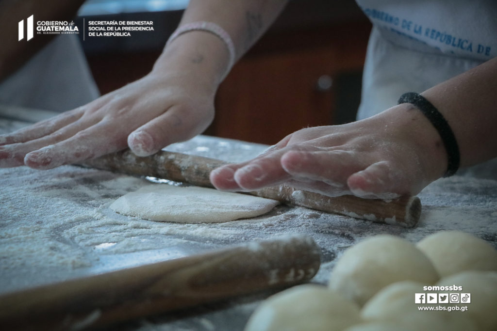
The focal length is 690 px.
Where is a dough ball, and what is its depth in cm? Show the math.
Position in the image: (190, 205)
Endpoints: (112, 203), (273, 206)
Apparent size = √((273 - 112)² + (206 - 203)²) = 161 px
Actual size ≈ 12.2 cm
Distance = focal length · actual size / apparent size = 690 · 12.2 / 161 = 52.3 cm
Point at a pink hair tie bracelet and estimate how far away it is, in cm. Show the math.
Position in the image: (212, 30)
Endpoints: (181, 25), (234, 47)
Apparent size = √((234 - 181)² + (47 - 25)²) = 57 px
Actual size ≈ 5.8 cm
Distance = focal length · actual size / apparent size = 690 · 5.8 / 57 = 70.2 cm
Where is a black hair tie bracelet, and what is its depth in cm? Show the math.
Position in the image: (438, 126)
Endpoints: (412, 91), (459, 164)
Apparent size = √((459 - 412)² + (164 - 91)²) = 87 px
Actual size ≈ 6.4 cm
Distance = focal length · actual size / apparent size = 690 · 6.4 / 87 = 50.8 cm
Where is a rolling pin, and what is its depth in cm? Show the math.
Position in the image: (283, 194)
Endpoints: (84, 162), (417, 216)
Apparent size = √((417 - 84)² + (216 - 162)²) = 337 px
Actual size ≈ 26.3 cm
Distance = focal length · actual size / apparent size = 690 · 26.3 / 337 = 53.8 cm
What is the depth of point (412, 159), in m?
0.48
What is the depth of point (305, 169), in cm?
44.7
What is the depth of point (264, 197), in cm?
54.0
